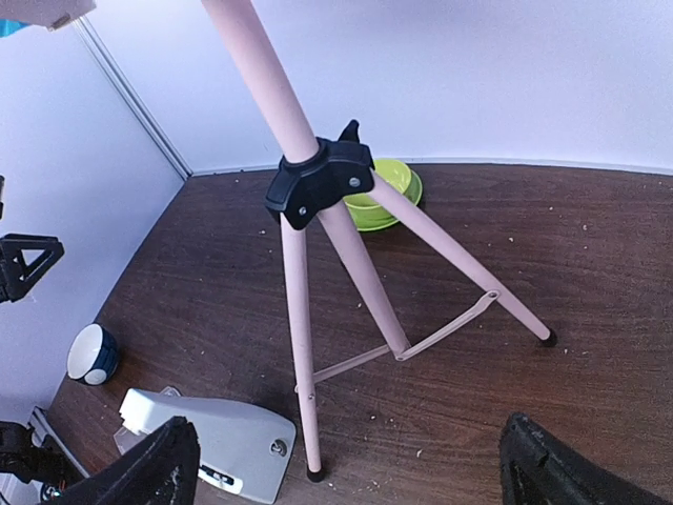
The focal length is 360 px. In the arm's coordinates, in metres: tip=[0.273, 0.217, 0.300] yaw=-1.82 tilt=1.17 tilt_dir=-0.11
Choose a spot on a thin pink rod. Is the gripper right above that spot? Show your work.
Thin pink rod: at (235, 18)
Where the gripper would land: (438, 487)
Gap right in the image ≈ -0.017 m
Gap up in the image ≈ 0.136 m
Image right, in the arm's axes = (cos(yaw), sin(yaw)) = (cos(-1.82), sin(-1.82)) = (-0.247, -0.969)
Image up, in the arm's axes = (-sin(yaw), cos(yaw)) = (0.969, -0.247)
Move = gap right × image right + gap up × image up = -0.017 × (-0.247, -0.969) + 0.136 × (0.969, -0.247) = (0.136, -0.017) m
Target = tip + move = (0.273, 0.217) + (0.136, -0.017) = (0.409, 0.200) m
Distance to move = √(0.136² + (-0.017)²) = 0.137 m
Lined up (within 0.02 m)? 0.137 ≥ 0.02, so no
